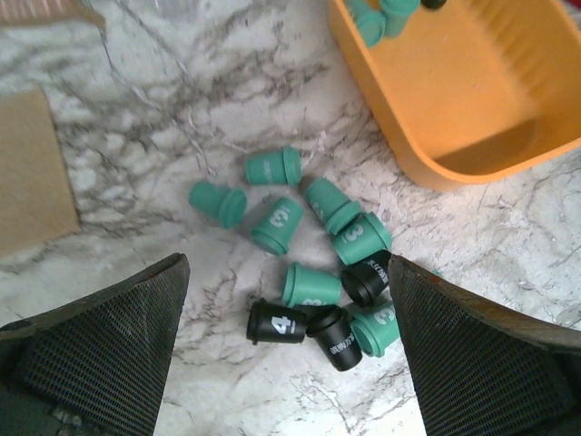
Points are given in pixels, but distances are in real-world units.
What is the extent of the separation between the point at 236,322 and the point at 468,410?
234mm

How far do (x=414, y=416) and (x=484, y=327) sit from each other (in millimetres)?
248

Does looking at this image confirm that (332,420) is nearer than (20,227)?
Yes

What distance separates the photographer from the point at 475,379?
8.0cm

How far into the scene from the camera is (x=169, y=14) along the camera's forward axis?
360mm

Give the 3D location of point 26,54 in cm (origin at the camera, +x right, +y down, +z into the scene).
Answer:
(-26.5, -16.6, 35.4)

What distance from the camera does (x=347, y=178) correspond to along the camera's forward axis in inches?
12.62

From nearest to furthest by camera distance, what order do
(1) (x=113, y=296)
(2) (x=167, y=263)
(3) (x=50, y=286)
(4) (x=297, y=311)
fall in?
(1) (x=113, y=296), (2) (x=167, y=263), (4) (x=297, y=311), (3) (x=50, y=286)

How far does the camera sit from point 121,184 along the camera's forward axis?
12.74 inches

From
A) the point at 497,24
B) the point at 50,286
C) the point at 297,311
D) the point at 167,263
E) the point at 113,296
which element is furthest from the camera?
the point at 497,24

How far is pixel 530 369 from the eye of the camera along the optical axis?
0.204 feet

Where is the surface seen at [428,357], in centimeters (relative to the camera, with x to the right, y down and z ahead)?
(4.2, 4.2, 10.7)

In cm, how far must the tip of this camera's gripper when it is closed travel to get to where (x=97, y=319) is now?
7.8

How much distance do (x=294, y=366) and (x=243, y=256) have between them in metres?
0.10

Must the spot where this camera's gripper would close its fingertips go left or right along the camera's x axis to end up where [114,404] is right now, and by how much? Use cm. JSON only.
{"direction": "left", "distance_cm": 3.8}

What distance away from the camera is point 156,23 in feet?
1.18

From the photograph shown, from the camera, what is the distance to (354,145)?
0.33 metres

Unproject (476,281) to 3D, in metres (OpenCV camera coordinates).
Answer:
(0.158, 0.052, 0.300)

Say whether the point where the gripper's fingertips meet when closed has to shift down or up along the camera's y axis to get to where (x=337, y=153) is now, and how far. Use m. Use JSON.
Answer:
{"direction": "up", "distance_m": 0.078}

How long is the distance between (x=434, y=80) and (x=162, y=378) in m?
0.34

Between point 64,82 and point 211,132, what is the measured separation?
15.9cm

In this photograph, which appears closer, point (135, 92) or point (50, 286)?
point (50, 286)

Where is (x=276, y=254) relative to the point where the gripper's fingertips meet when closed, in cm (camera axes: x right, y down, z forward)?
(-0.5, 1.1, 14.5)

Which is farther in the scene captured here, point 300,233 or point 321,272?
point 300,233

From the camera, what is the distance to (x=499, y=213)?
0.31 m

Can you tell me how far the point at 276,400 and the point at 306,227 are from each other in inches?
5.62

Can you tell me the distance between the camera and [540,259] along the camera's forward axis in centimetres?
30.2
